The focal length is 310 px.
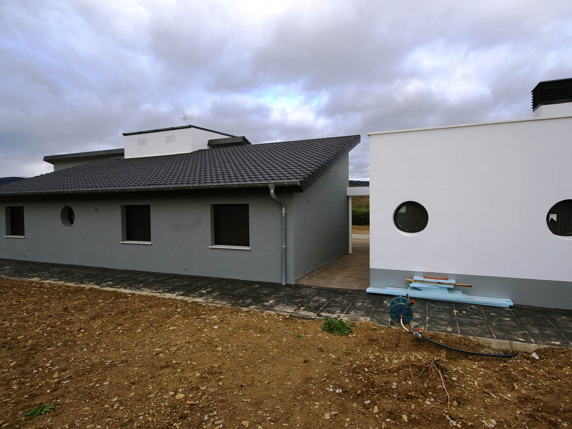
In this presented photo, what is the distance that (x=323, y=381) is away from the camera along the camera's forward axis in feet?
11.3

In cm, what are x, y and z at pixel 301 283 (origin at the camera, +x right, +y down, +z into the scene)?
(40, 168, 762)

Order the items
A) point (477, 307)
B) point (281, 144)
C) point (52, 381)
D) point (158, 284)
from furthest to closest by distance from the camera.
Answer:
1. point (281, 144)
2. point (158, 284)
3. point (477, 307)
4. point (52, 381)

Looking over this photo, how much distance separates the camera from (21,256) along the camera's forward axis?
1208 centimetres

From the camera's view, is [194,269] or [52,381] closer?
[52,381]

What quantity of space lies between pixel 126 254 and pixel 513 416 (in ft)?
32.3

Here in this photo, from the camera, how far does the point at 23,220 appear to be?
12726 mm

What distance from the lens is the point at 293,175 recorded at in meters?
7.20

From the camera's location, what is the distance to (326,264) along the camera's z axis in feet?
32.3

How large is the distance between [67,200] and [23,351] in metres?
7.43

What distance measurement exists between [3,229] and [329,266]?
1231 centimetres

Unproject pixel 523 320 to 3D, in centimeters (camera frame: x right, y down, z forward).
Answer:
(388, 173, 489)

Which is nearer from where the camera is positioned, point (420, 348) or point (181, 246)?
point (420, 348)

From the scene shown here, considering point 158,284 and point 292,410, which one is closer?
point 292,410

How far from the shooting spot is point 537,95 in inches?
240

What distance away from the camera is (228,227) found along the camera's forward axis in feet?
27.8

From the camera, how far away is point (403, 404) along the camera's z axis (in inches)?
119

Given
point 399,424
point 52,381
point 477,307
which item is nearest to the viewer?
point 399,424

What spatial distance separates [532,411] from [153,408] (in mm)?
3621

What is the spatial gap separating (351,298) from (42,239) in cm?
1105

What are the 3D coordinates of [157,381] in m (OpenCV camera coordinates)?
(-1.42, 1.87, 3.64)

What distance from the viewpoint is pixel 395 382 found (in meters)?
3.36

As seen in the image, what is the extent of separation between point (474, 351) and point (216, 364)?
132 inches
